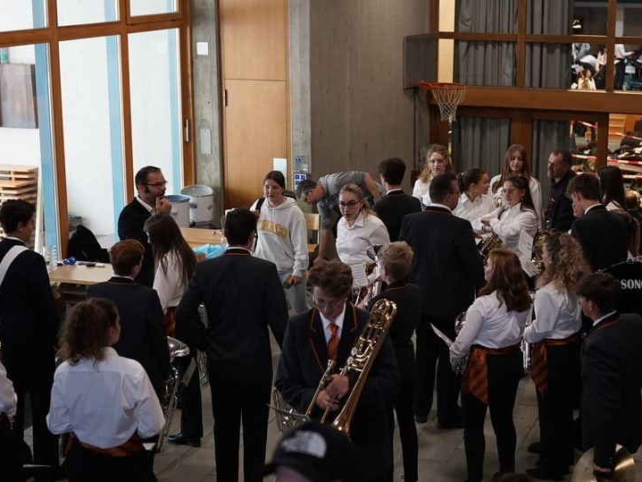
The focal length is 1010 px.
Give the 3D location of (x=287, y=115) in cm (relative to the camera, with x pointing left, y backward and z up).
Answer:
(35, -1067, 132)

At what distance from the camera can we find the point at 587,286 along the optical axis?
5055mm

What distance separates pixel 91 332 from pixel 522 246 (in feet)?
13.7

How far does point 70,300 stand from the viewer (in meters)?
8.29

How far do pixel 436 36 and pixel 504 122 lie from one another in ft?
4.48

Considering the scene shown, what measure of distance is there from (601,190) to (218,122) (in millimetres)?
4518

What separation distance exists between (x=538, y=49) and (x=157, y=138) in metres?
4.82

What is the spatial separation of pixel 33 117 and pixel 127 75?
1.41m

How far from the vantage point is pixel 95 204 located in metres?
9.67

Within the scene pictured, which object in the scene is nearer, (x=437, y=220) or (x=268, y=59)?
(x=437, y=220)

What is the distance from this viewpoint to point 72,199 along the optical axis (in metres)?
9.34

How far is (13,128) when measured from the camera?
846cm

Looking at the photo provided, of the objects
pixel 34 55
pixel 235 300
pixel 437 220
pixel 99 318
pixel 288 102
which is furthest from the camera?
pixel 288 102

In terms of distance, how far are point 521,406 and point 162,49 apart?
5.47m

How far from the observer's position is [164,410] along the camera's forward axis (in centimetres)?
566

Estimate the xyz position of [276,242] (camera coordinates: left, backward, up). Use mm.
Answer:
(346, -7833, -14)

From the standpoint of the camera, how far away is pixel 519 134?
12.4 meters

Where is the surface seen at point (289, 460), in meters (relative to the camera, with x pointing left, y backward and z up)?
(0.08, -2.49, -0.54)

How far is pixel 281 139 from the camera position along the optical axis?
35.3ft

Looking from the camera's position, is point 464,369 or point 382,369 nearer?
point 382,369

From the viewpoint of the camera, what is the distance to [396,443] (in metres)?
6.73

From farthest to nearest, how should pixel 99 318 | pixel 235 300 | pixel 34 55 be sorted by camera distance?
1. pixel 34 55
2. pixel 235 300
3. pixel 99 318

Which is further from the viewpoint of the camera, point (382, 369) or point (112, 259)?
point (112, 259)
